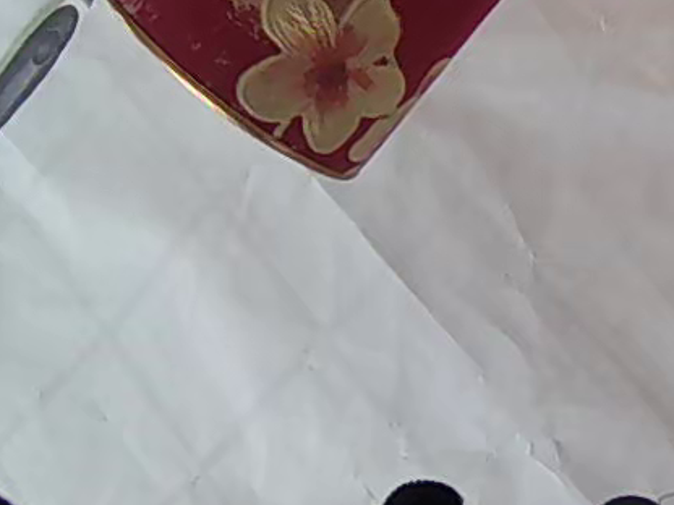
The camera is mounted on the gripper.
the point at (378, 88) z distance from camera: 28.1 centimeters
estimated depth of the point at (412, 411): 50.6 centimeters
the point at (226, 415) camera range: 56.3 centimeters
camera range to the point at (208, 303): 58.0 centimeters
